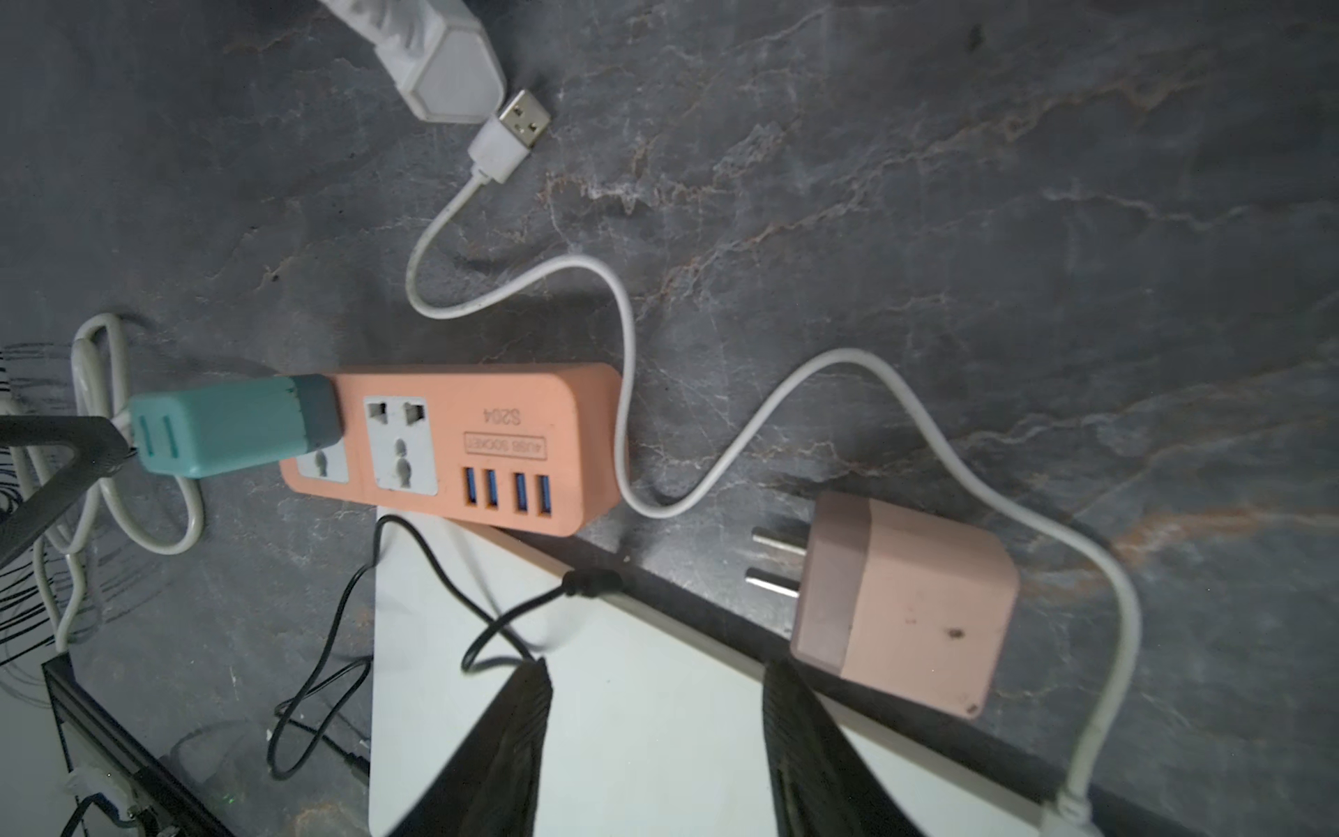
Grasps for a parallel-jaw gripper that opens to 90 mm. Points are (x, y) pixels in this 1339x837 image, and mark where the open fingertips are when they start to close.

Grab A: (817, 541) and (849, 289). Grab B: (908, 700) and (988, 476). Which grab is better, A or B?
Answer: B

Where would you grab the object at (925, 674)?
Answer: [[769, 545], [1037, 621]]

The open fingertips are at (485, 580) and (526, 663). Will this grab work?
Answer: Yes

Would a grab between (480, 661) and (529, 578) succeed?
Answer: No

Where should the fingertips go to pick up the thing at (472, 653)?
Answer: [[494, 584], [531, 644]]

